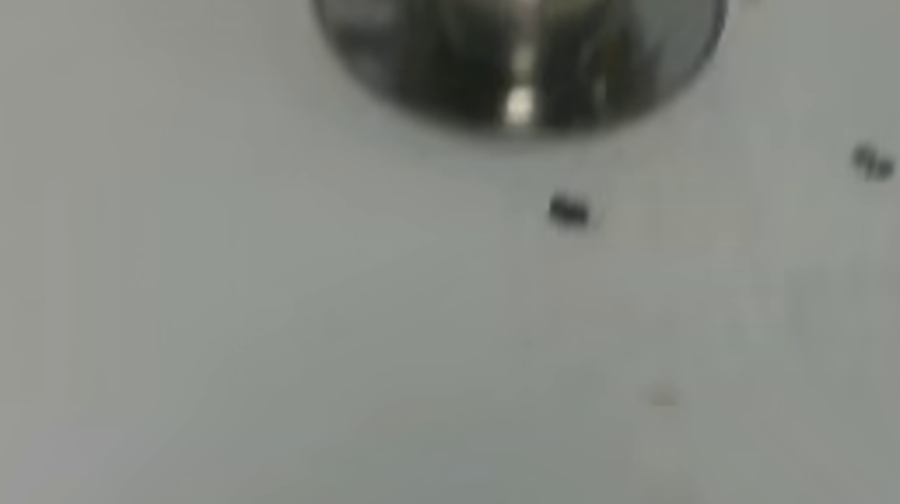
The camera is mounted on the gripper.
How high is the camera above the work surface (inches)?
14.9
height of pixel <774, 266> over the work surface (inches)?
0.0
